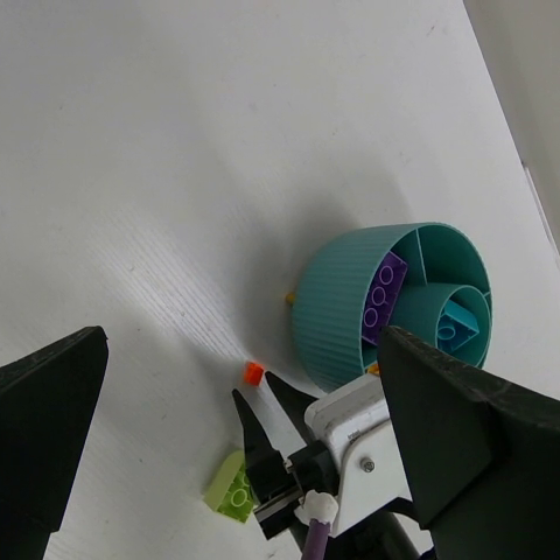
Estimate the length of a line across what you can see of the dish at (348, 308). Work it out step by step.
Actual size ~ 16.1 cm
Opposite edges: (291, 319), (490, 286)
Size in pixels = sqrt((490 - 291)**2 + (319 - 286)**2) = 202 px
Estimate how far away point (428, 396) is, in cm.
10.6
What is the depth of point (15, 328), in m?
0.27
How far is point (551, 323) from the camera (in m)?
0.61
